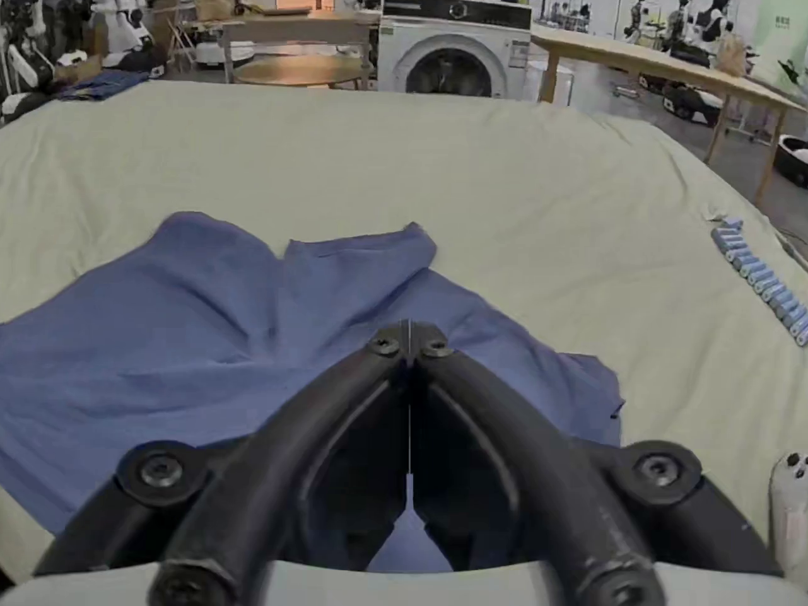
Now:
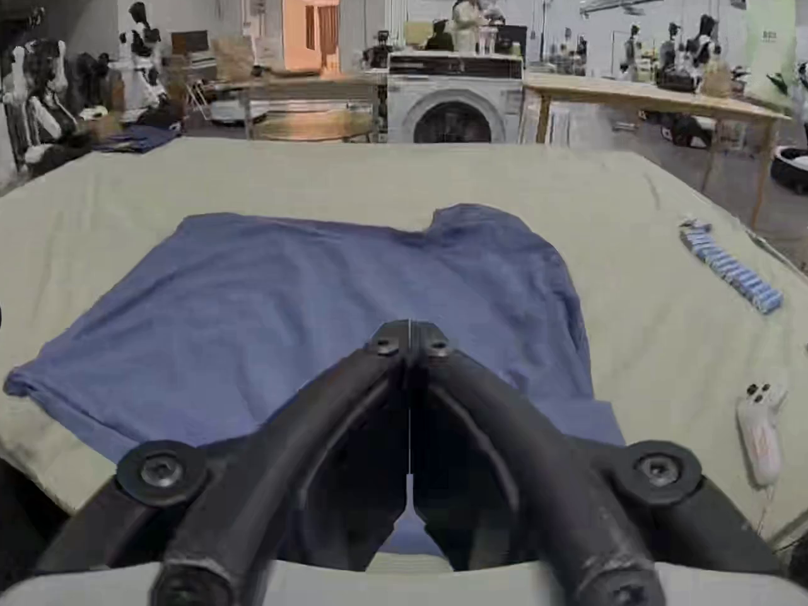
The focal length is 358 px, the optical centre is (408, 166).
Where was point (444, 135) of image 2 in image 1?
[438, 84]
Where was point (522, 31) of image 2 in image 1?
out of view
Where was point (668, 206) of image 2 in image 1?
[696, 194]
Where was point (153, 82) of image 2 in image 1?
[136, 24]
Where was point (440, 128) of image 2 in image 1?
[435, 76]
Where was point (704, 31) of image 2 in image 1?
[716, 5]
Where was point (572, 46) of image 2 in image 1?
[575, 6]
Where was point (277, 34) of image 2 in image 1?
out of view
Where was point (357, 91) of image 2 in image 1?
[349, 34]
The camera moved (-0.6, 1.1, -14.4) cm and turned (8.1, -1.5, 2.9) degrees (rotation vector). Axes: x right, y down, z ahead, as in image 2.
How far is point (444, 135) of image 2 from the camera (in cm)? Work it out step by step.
In image 1: (438, 84)
Lens distortion: small
Without the rotation = (438, 84) rotated by (-8.1, 1.5, -2.9) degrees = (444, 134)
Parallax in y = 134 − 135 = -1 px, too small to triangulate
Depth by eye ≈ 160.5 cm
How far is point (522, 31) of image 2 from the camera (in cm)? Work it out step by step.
In image 1: out of view, so can't triangulate
Depth by eye ≈ 765.2 cm
